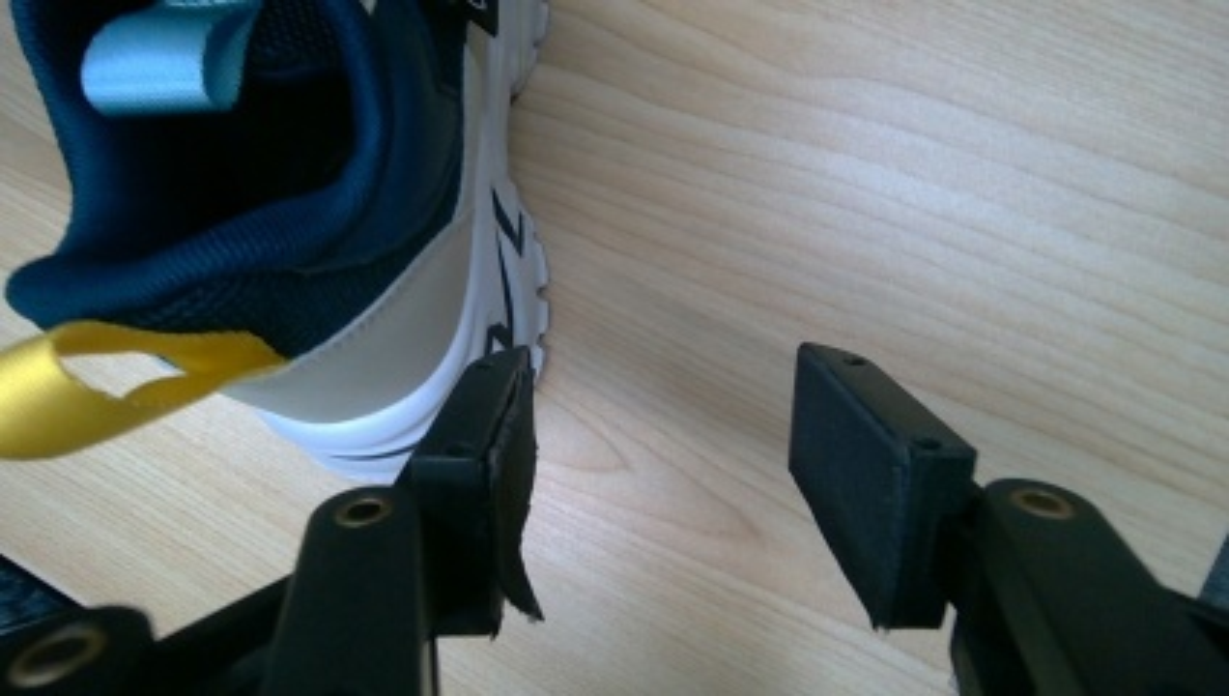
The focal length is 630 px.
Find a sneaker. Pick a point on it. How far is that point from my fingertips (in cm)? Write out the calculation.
Where the fingertips would meet: pixel (662, 396), depth ≈ 11.2 cm
Sneaker: pixel (300, 216), depth ≈ 9.9 cm
Forward = object depth - fingertip depth = 9.9 - 11.2 = -1.3 cm
Right of the fingertips ≈ -5.8 cm
Down from the fingertips ≈ -2.9 cm
Total distance = √(forward² + right² + down²) = √((-1.3)² + (-5.8)² + (-2.9)²) = 6.6 cm
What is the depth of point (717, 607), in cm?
17.3
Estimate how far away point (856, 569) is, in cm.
8.3
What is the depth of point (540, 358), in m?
0.180
